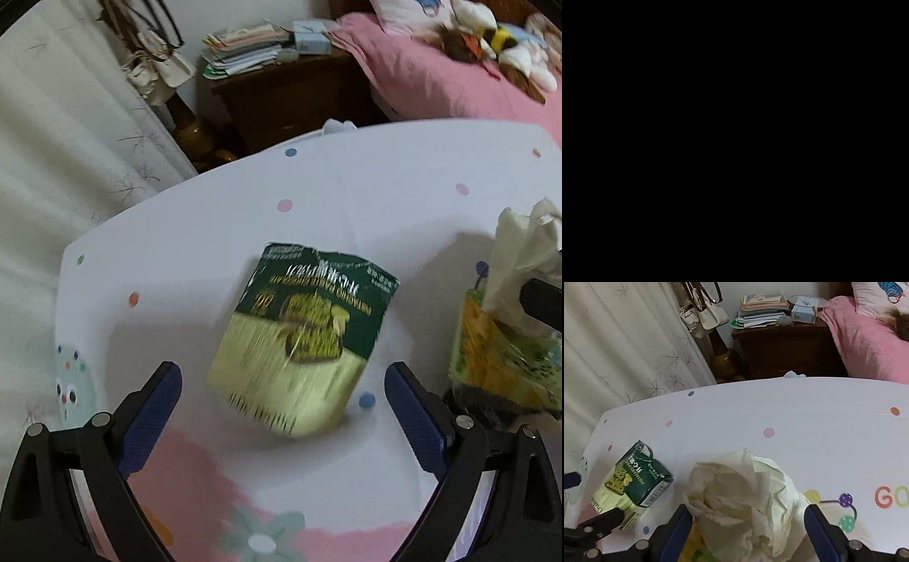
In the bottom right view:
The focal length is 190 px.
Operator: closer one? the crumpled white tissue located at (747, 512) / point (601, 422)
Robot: In this photo, of the crumpled white tissue located at (747, 512) and point (601, 422), the one closer to the camera is the crumpled white tissue located at (747, 512).
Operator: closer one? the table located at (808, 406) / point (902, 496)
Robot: In this photo, of the table located at (808, 406) and point (902, 496), the one closer to the camera is point (902, 496).
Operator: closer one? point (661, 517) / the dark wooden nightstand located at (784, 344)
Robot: In this photo, of point (661, 517) and the dark wooden nightstand located at (784, 344), the one closer to the camera is point (661, 517).
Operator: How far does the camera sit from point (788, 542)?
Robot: The distance from the camera to point (788, 542) is 108 mm.
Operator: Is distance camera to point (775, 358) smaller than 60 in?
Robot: Yes
